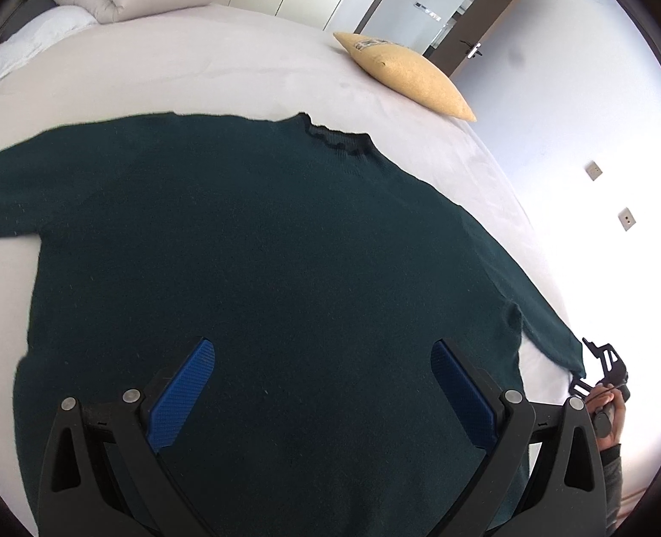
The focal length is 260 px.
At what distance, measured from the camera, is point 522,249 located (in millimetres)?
541

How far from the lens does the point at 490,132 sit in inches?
69.22

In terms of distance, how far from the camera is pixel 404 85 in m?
0.651

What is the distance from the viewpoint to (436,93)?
0.692 meters

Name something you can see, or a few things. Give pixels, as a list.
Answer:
- bed (228, 71)
- dark green sweater (266, 267)

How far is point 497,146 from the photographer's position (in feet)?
5.624

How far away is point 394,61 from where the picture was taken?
601 mm

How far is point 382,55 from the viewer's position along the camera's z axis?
600 millimetres
